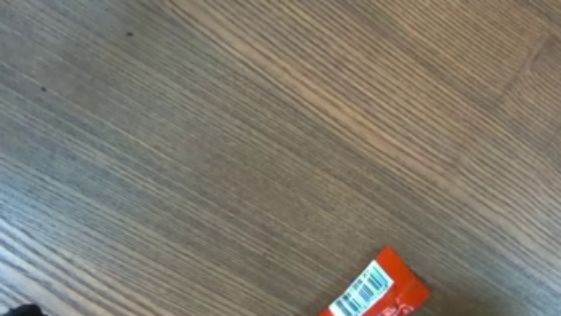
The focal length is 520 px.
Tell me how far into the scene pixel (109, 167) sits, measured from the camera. About 24.7 centimeters.
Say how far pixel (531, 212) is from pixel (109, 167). About 20.9 centimeters.
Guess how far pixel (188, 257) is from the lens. About 25.5 centimeters.
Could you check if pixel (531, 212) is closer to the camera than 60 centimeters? Yes.
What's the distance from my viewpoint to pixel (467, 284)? About 26.4 centimeters.
